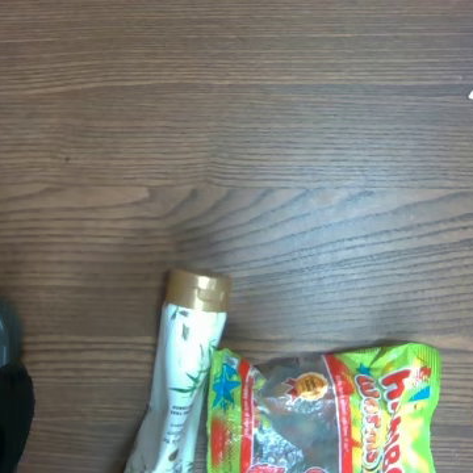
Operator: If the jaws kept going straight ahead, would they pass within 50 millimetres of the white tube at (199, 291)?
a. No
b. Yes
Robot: a
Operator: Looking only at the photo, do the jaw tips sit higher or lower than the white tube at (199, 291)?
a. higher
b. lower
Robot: b
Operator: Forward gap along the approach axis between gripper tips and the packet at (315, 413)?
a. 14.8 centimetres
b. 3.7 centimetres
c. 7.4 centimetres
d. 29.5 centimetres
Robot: a
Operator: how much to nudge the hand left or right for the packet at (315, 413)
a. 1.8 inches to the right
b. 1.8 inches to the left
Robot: a
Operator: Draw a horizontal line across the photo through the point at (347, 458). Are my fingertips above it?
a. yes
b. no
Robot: a
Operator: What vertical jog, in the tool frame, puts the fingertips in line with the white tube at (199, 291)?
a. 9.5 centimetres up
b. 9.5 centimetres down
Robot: b
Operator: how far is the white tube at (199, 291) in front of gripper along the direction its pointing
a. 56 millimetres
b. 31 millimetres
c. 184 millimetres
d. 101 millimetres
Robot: c
